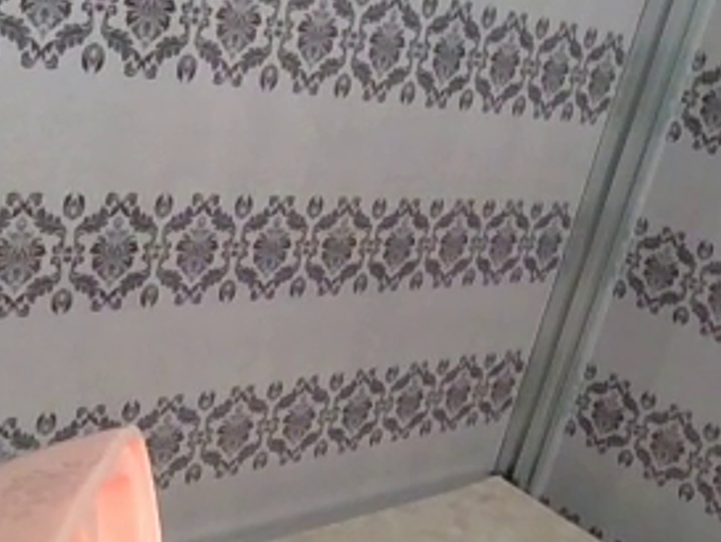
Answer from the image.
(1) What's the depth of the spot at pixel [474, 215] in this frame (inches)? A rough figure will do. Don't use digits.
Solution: Thirty-two inches
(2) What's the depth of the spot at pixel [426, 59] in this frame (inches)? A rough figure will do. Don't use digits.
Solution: Twenty-eight inches
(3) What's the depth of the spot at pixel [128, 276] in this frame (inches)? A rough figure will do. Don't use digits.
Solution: Twenty-four inches
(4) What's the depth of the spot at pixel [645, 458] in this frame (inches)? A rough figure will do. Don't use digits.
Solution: Thirty-five inches
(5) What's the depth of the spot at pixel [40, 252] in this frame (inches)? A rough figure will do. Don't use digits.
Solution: Twenty-two inches
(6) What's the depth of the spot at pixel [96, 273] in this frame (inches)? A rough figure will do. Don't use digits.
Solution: Twenty-three inches
